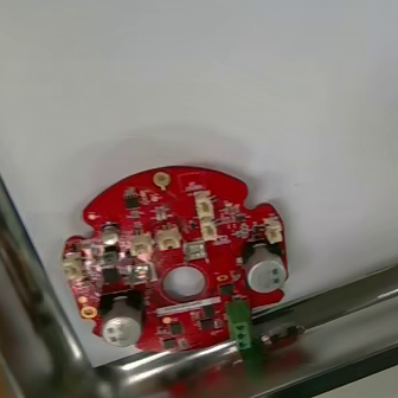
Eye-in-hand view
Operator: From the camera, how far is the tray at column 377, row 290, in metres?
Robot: ~0.223 metres
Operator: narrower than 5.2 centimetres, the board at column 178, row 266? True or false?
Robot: false
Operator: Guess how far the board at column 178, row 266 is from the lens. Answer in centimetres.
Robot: ~19.6 centimetres
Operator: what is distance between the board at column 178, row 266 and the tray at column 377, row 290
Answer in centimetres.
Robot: ~9.6 centimetres
